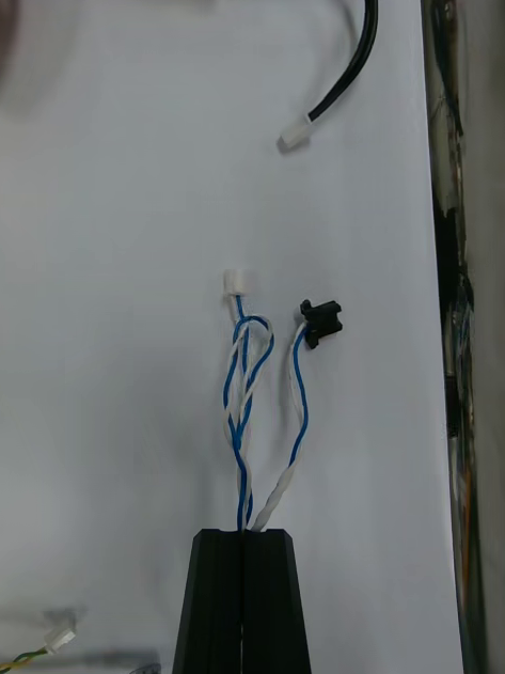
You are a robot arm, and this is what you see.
| larger camera distance the point at [343, 535] or the point at [296, 52] | the point at [343, 535] |
| depth to the point at [210, 356] | 0.119 m |
| the point at [50, 269] / the point at [378, 212] distance | 0.091 m |
| the point at [468, 359] camera range | 0.118 m |
| depth at the point at [50, 269] | 0.114 m |
| distance camera to the point at [455, 121] | 0.108 m |
